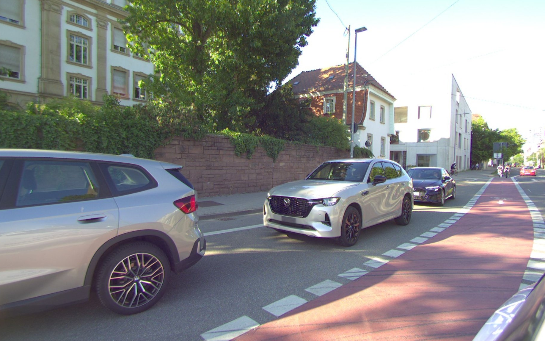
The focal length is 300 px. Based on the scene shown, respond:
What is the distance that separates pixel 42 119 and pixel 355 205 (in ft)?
27.9

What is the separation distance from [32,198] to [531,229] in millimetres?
9555

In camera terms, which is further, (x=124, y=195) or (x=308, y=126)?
(x=308, y=126)

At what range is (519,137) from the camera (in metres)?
78.2

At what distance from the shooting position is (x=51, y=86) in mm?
24880

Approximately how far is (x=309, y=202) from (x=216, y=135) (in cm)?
731

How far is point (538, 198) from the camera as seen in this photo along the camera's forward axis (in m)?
13.1

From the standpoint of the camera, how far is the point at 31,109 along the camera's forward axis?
8203 mm

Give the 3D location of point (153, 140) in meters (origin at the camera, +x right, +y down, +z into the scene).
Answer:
(-3.96, -0.96, 9.74)

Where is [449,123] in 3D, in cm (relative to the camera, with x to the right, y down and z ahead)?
(2468, -624, 4136)

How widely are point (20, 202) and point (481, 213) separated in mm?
10942

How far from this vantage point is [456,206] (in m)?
10.6

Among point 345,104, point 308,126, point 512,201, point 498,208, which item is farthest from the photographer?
point 345,104

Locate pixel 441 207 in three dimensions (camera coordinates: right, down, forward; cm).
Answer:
(585, 124, 1031)

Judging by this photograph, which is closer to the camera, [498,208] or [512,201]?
[498,208]

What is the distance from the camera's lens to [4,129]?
24.8 feet

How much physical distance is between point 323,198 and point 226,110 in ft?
36.7

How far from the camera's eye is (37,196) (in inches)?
119

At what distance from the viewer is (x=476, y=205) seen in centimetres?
1095

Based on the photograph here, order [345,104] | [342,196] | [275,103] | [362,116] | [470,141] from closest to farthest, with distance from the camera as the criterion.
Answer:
[342,196] → [275,103] → [345,104] → [362,116] → [470,141]

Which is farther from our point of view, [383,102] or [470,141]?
[470,141]

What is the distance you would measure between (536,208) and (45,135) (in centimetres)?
1544

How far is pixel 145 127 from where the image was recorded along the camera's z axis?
31.4 ft
